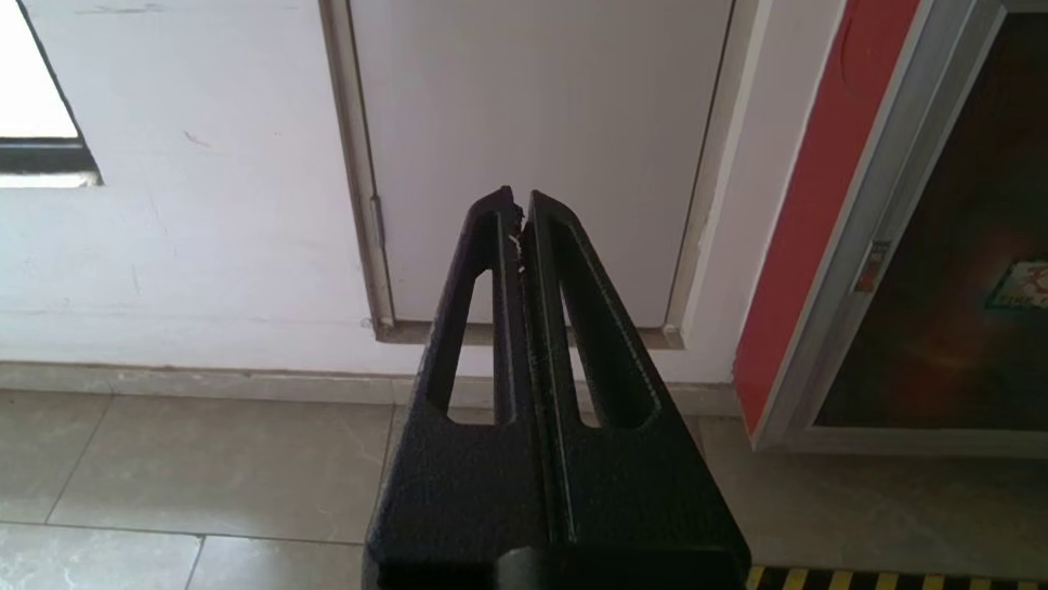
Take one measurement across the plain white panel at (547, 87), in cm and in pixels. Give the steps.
True size ≈ 50.5 cm
Edges: (362, 87), (715, 87)
Size in pixels = 715 - 362 = 353 px
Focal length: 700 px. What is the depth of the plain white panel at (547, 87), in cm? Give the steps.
Distance from the camera = focal length * true size / size in pixels = 700 * 50.5 / 353 = 100.1 cm
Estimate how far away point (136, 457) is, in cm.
134.9
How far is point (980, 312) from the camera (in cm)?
91.8
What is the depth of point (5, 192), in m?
1.168
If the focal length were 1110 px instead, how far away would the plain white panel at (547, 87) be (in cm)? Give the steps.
Distance from the camera = focal length * true size / size in pixels = 1110 * 50.5 / 353 = 158.8 cm
